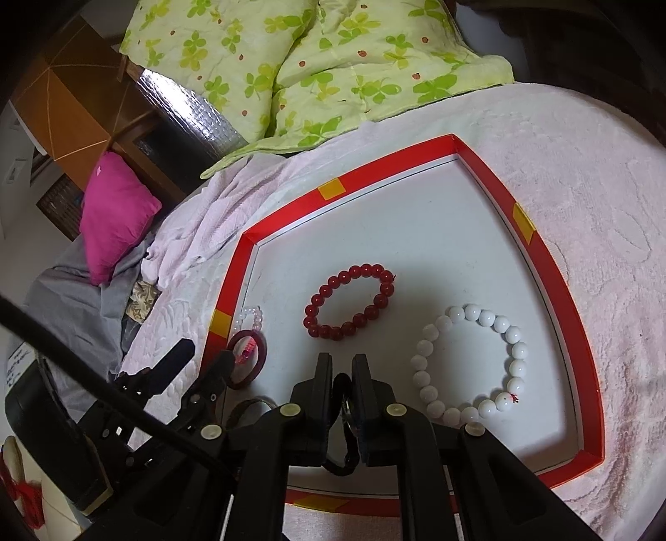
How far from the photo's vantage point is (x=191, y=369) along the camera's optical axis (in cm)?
26.9

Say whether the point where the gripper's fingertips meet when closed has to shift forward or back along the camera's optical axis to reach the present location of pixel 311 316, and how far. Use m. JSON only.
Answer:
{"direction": "forward", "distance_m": 0.062}

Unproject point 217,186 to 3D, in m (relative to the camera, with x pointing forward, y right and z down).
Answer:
(0.427, -0.233, -0.208)

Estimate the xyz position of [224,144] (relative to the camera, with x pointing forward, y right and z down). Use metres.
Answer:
(0.756, -0.415, -0.547)

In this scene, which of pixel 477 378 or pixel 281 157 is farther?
pixel 281 157

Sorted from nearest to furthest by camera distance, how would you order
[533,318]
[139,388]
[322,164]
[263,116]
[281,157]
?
[533,318] < [139,388] < [322,164] < [281,157] < [263,116]

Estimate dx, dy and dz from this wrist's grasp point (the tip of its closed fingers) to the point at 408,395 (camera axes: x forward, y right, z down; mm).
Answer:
(2, 38, 20)

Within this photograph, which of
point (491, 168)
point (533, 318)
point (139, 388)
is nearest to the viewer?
point (533, 318)

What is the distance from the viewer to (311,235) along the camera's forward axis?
0.258m

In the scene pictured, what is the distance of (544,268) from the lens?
0.107 meters

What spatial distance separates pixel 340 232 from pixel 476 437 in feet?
0.673

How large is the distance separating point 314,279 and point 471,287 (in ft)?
0.425

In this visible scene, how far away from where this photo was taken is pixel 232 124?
2.014 feet

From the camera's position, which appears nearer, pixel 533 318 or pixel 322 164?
pixel 533 318

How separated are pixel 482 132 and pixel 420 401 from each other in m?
0.301

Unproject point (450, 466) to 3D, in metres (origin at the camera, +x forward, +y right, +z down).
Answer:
(0.062, 0.036, 0.056)

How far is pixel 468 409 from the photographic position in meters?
0.108

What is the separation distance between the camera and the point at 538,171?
161 mm

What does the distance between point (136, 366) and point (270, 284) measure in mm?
407

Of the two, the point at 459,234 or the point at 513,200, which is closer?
the point at 513,200

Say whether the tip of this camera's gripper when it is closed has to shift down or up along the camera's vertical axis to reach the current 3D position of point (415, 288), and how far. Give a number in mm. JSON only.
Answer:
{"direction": "up", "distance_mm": 40}

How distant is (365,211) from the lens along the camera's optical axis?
23.3 centimetres

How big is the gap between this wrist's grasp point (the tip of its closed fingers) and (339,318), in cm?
5.6

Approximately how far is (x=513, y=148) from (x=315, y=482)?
1.116ft

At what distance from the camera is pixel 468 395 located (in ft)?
0.371

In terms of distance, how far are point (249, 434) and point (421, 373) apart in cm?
9.4

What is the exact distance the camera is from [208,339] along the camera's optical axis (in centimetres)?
21.9
